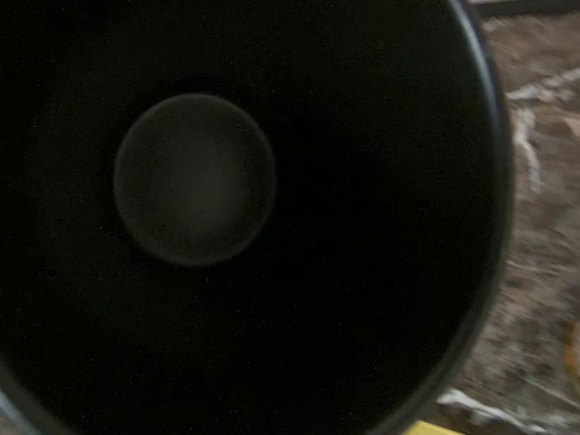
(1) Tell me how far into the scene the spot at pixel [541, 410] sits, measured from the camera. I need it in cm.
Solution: 31.2 centimeters
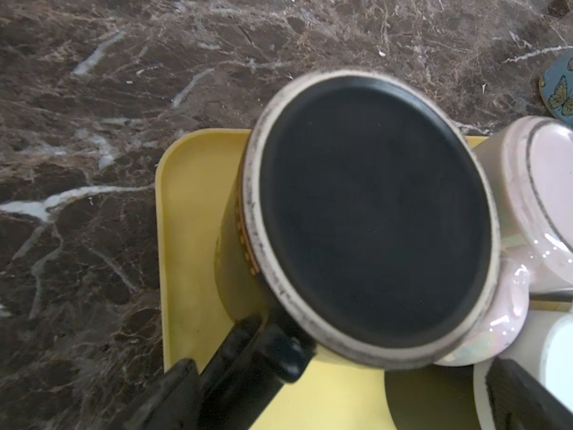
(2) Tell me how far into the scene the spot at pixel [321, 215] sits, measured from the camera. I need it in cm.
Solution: 9.8 centimeters
